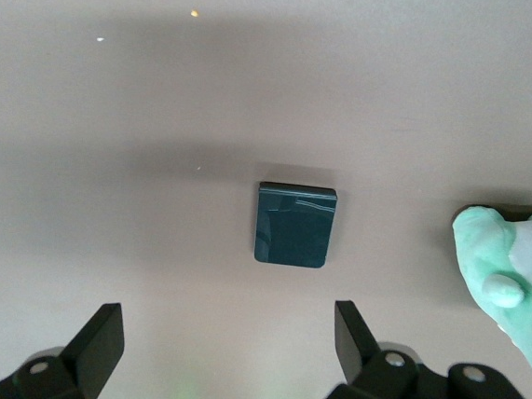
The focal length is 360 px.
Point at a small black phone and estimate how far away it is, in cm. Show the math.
Position in the image: (295, 226)
Edges: (257, 221), (331, 229)
Apparent size = √((331 − 257)² + (229 − 221)²) = 74 px
Real size ≈ 7.0 cm
Depth = focal length × real size / apparent size = 360 × 7.0 / 74 = 34.1 cm
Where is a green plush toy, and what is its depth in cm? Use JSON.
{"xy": [511, 279], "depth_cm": 25.7}
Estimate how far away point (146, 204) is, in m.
0.364
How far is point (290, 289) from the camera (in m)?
0.394
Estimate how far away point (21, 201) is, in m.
0.380
